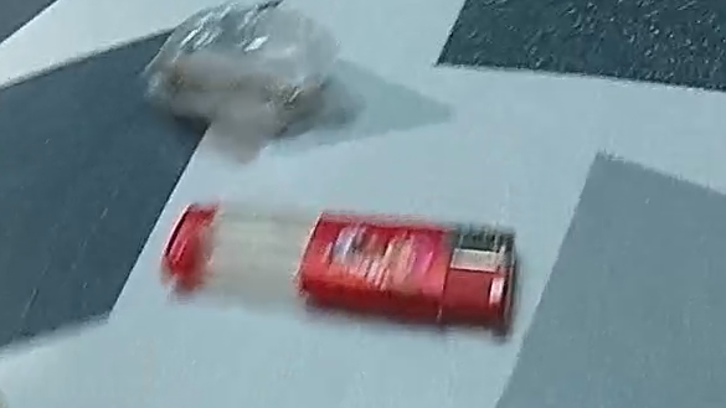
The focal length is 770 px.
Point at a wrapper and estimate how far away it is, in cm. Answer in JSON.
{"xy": [243, 68], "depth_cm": 20.6}
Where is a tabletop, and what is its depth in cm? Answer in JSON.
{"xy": [659, 354], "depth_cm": 15.4}
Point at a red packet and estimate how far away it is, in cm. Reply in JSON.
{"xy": [343, 269], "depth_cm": 17.1}
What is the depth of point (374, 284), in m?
0.168
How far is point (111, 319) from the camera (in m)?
0.188
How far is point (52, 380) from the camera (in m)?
0.180
